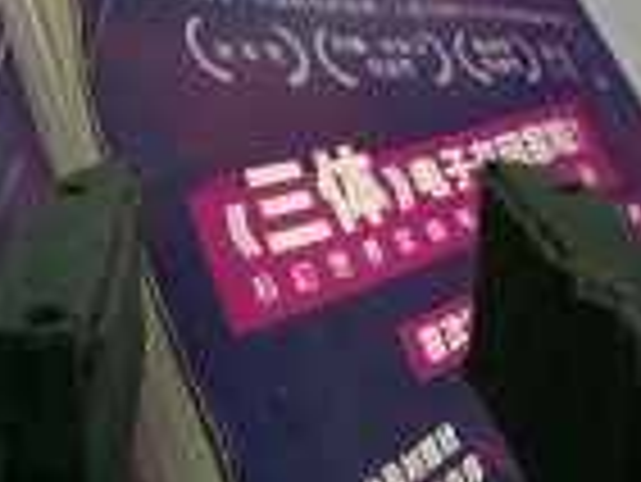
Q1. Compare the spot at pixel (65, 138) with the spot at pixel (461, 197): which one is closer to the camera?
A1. the spot at pixel (65, 138)

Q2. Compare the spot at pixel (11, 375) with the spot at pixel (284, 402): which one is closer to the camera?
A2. the spot at pixel (11, 375)

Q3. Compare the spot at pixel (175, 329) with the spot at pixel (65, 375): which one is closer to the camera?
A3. the spot at pixel (65, 375)

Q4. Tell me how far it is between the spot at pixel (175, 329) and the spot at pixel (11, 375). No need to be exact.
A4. 7cm

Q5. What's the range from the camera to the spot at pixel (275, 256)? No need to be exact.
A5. 16cm

